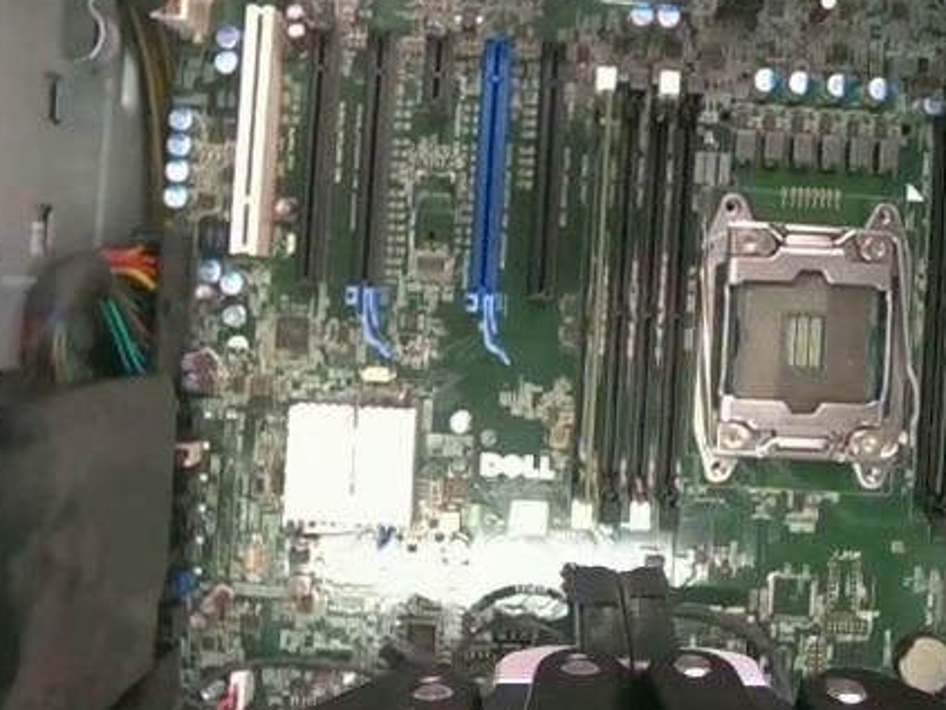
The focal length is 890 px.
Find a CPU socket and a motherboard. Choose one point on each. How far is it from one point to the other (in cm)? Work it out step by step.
CPU socket: pixel (803, 348), depth ≈ 31.7 cm
Motherboard: pixel (624, 247), depth ≈ 31.7 cm
Difference across the image ≈ 7.4 cm
Depth difference = 31.7 − 31.7 = 0.0 cm
Distance = √(difference across the image² + depth difference²) = √(7.4² + 0.0²) = 7.4 cm
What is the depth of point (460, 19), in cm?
31.8
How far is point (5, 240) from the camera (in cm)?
23.6
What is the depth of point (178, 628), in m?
0.305
